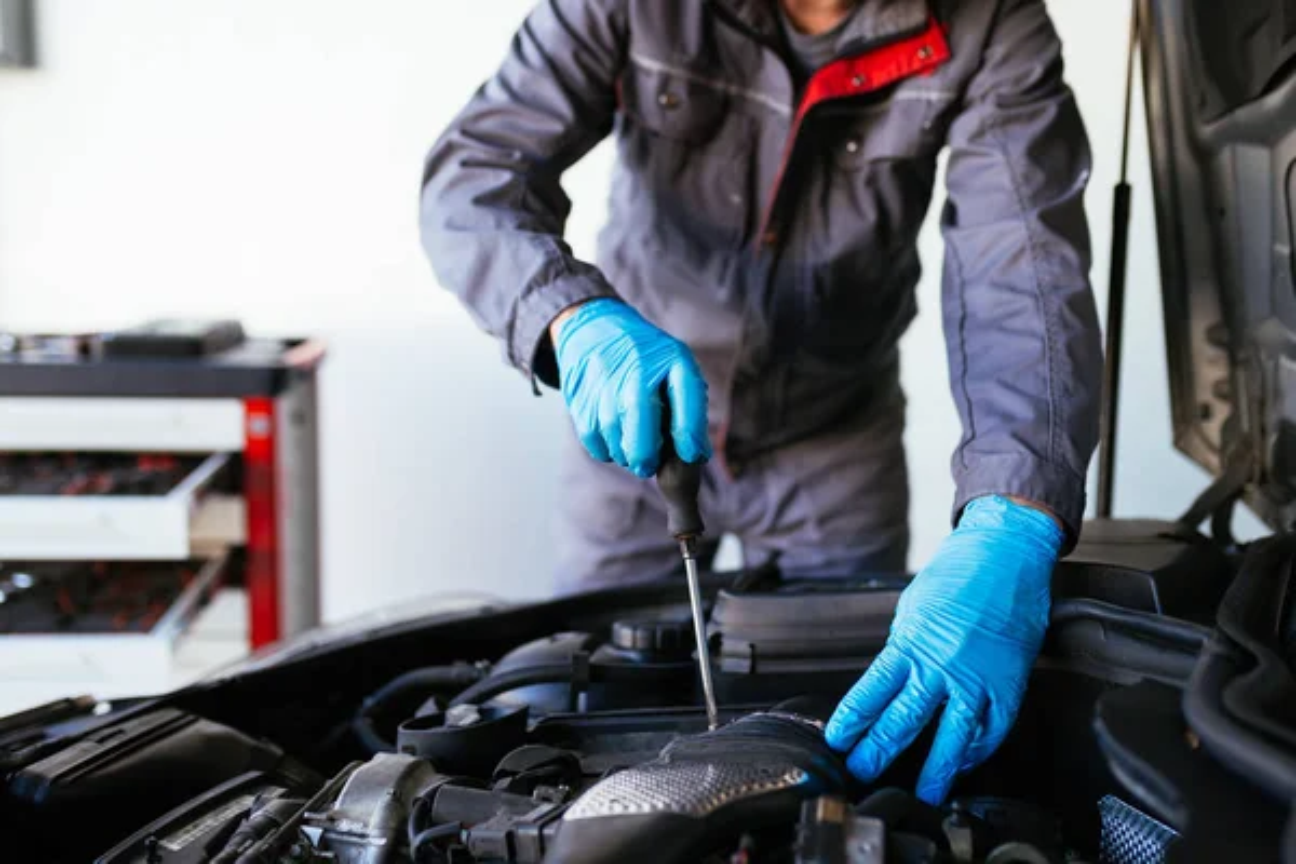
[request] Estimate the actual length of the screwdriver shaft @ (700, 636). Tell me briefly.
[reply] Somewhere around 12 centimetres.
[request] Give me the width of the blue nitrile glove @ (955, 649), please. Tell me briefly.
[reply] It's about 9 centimetres across.
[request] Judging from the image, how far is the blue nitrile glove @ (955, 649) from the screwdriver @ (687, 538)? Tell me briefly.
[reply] Straight line: 18 centimetres.
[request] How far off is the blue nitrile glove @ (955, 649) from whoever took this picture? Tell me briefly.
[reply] Maybe 108 centimetres.
